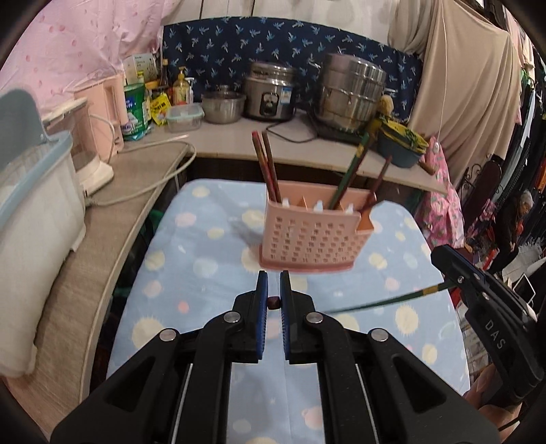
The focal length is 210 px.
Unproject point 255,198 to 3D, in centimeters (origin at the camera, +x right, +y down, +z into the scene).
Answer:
(-4.6, -5.6, 51.1)

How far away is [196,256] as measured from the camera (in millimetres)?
370

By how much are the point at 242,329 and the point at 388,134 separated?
0.882 meters

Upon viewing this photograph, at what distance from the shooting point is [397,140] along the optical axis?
678 millimetres

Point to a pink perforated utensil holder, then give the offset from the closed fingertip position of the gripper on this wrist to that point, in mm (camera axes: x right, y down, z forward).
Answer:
(312, 236), offset (59, -13, 183)

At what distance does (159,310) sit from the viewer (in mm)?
282

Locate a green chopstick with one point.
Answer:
(382,302)

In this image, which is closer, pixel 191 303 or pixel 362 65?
pixel 191 303

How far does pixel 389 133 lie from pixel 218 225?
2.420 feet

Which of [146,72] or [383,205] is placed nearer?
[383,205]

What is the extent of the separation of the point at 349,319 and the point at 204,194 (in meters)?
0.427

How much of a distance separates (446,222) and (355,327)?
935 millimetres

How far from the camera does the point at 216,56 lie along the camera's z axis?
0.814 meters

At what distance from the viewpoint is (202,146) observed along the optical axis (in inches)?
24.06

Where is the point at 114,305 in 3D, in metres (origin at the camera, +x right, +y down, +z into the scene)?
(-0.418, 0.221, 0.402)

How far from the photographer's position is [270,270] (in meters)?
0.372

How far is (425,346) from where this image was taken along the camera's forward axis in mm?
267

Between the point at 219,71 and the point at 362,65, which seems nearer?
the point at 362,65

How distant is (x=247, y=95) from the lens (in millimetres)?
772
